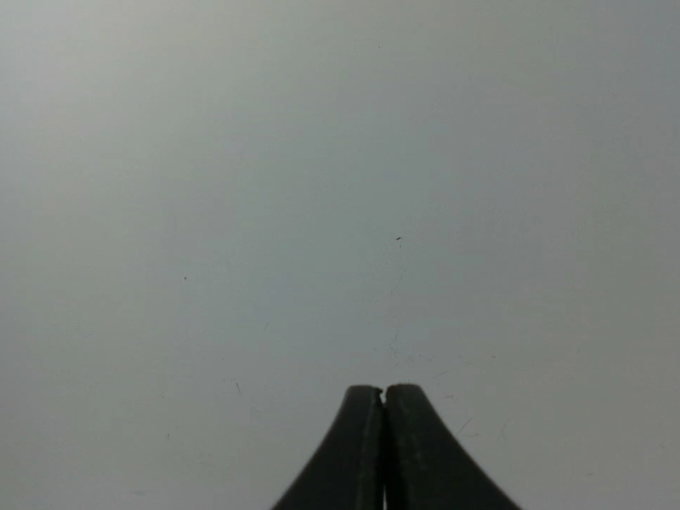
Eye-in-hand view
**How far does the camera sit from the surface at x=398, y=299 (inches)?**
14.6 in

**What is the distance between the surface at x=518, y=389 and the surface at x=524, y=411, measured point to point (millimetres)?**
13 mm

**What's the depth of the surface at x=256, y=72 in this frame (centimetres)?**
37.0 cm

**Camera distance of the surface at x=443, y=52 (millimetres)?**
353 mm

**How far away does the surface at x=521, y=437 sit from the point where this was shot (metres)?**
0.365 m

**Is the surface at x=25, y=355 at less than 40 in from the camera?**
yep

